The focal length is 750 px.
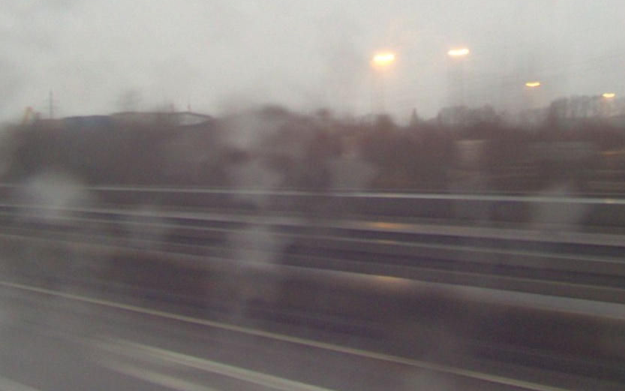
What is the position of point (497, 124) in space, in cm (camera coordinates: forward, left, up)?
(2328, -573, 215)

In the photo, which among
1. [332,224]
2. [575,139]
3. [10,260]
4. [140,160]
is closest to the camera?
[332,224]

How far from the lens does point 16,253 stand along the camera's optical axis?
38.6ft

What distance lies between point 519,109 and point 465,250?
16948 millimetres

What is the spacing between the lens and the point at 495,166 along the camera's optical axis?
71.7 feet

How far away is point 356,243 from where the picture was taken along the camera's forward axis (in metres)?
7.05

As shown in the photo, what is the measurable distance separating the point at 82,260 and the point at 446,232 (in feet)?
19.5

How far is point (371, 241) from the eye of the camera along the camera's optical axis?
7.46 m

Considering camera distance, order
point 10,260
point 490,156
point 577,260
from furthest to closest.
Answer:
1. point 490,156
2. point 10,260
3. point 577,260

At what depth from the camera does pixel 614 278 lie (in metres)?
5.63

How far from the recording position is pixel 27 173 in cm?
3916

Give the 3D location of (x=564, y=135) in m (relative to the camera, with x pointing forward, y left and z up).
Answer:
(21.18, -7.11, 1.67)

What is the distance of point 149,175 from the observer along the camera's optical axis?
3310 cm

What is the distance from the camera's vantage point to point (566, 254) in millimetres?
6592

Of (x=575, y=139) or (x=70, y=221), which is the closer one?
(x=70, y=221)

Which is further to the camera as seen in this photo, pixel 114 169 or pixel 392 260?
pixel 114 169

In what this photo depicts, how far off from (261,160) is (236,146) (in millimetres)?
5101

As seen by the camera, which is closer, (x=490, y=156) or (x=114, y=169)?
(x=490, y=156)

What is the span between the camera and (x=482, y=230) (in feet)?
22.4

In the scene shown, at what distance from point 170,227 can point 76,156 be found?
29473mm

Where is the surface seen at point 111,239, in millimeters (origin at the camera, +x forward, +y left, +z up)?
(9574, 2574, -542)

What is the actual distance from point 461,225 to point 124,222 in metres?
5.51

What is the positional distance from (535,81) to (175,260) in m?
17.1
